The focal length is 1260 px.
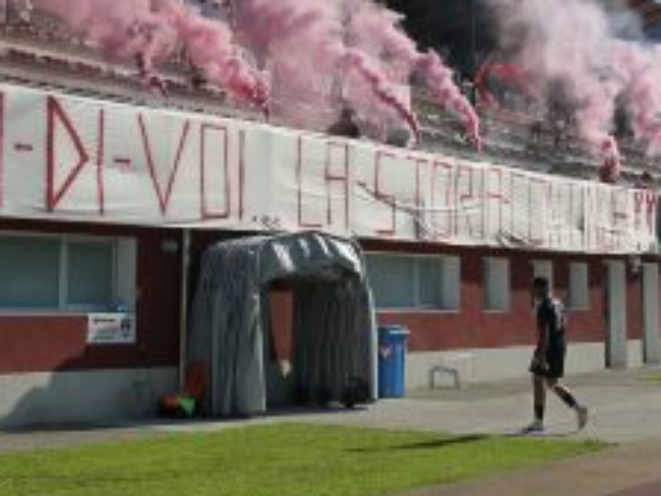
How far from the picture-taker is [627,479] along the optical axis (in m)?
12.3

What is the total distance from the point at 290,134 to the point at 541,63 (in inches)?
886

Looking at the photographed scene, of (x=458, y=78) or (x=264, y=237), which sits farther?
(x=458, y=78)

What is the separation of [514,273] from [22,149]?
13.3 m

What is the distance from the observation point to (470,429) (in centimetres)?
1669

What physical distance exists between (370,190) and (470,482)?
1076 cm

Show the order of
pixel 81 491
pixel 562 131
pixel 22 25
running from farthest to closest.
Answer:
pixel 562 131, pixel 22 25, pixel 81 491

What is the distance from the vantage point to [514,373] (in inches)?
1038

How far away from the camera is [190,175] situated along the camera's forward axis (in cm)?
1883

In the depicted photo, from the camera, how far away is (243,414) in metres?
18.4

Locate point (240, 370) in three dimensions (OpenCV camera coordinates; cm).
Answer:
(-129, 173, 1831)

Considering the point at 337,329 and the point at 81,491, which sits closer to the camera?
the point at 81,491

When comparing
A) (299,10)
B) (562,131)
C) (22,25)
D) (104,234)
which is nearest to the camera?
(104,234)

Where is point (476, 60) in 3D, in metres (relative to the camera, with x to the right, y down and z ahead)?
(4.64, -5.95, 39.62)

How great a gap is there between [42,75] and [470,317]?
990cm

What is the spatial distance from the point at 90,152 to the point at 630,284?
1825 cm

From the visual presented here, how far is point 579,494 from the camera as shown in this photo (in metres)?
11.5

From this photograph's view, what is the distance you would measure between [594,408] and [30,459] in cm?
927

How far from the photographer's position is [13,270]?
56.4 feet

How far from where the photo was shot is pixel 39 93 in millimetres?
16745

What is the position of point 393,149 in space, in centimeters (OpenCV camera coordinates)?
(117, -182, 2309)

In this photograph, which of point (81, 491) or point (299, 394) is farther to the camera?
point (299, 394)

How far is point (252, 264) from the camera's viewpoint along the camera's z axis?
18144 millimetres
